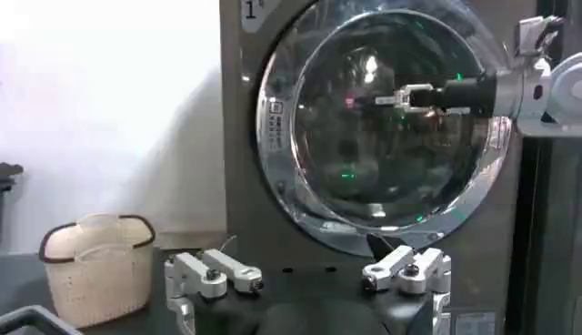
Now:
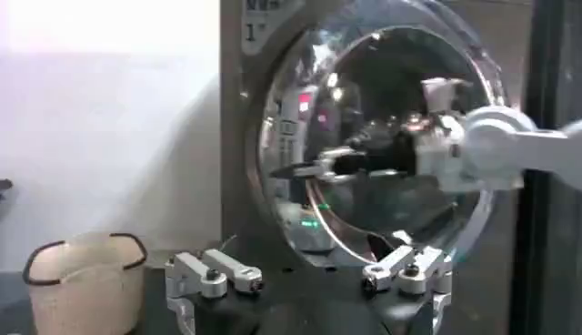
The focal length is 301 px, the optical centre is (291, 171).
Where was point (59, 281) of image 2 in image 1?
[73, 259]
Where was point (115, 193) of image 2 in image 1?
[122, 176]
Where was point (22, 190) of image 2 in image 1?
[31, 176]
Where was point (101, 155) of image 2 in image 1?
[107, 139]
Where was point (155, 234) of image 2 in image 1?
[164, 216]
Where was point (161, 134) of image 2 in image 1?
[165, 117]
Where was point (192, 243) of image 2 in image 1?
[198, 224]
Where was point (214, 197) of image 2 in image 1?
[218, 179]
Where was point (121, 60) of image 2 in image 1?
[122, 43]
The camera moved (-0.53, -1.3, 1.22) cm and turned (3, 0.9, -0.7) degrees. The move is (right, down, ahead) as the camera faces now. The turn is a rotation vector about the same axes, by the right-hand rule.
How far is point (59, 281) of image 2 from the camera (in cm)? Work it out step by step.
Match in image 1: (73, 259)
Lens distortion: small
Without the rotation = (73, 259) rotated by (-3, -0.9, 0.7) degrees = (61, 275)
Parallax in y = 275 − 281 = -6 px, too small to triangulate
Estimated depth ≈ 75.5 cm
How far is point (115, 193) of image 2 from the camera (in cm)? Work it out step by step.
Match in image 1: (122, 176)
Lens distortion: small
Without the rotation = (122, 176) rotated by (-3, -0.9, 0.7) degrees = (115, 190)
Parallax in y = 190 − 193 = -3 px, too small to triangulate
Estimated depth ≈ 143.9 cm
